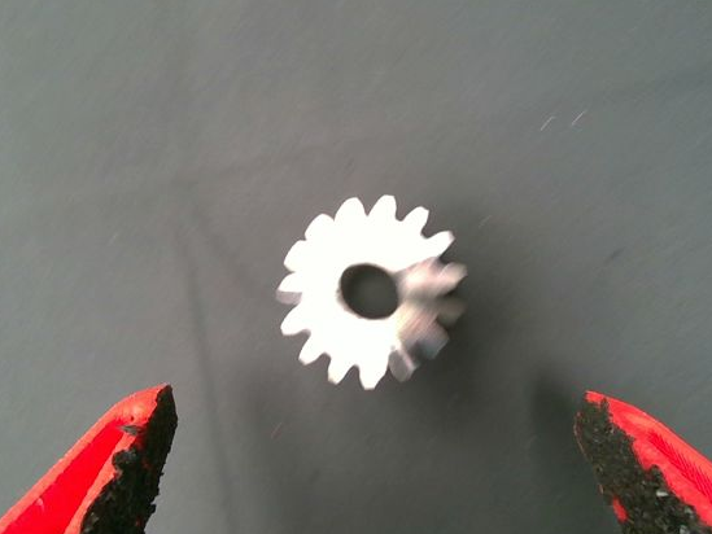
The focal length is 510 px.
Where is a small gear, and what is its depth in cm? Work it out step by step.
Position in the image: (346, 241)
Opposite edges: (301, 360), (424, 237)
Span in pixels = √((424 − 301)² + (360 − 237)²) = 174 px
Actual span ≈ 4.2 cm
Depth = focal length × actual span / span in pixels = 510 × 4.2 / 174 = 12.3 cm
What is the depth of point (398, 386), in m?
0.14
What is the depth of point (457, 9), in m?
0.14
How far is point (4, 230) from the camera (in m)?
0.17
